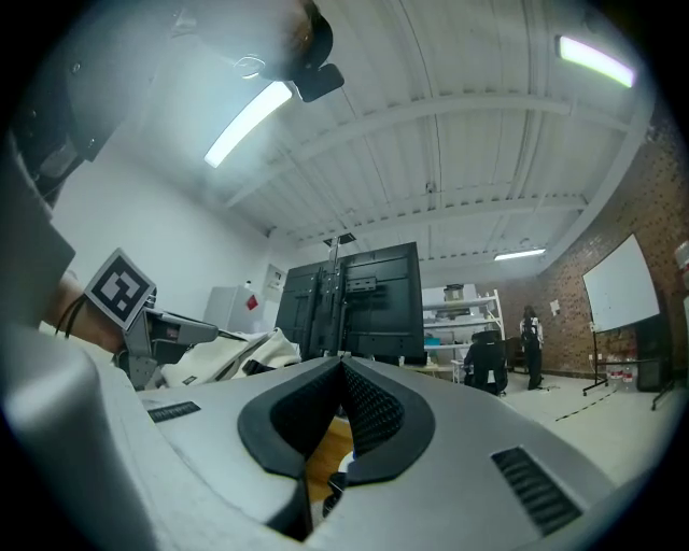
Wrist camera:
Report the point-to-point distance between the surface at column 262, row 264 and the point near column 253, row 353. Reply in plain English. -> Best guess: 8.7ft.
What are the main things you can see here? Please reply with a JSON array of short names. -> ["gripper jaws", "black screens seen from behind", "black and white square marker", "shelves", "whiteboard", "office chair", "standing person", "ceiling lights", "brick wall"]
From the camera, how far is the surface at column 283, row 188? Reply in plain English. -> 7.0ft or so.
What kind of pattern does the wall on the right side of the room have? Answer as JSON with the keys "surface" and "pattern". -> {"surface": "right wall", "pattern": "brick"}
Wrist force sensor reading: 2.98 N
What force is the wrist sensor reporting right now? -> 2.98 N
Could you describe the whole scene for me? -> This is a wide fisheye view of an indoor workspace, with a grey gripper with dark jaws in the foreground and the backs of large black screens behind it. A square marker is mounted on a device at the left, while shelves, a chair, a standing person and a whiteboard are visible toward the right. Bright strip lights hang from a white beamed ceiling.
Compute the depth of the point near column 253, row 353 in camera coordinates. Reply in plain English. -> 1.1ft, roughly.
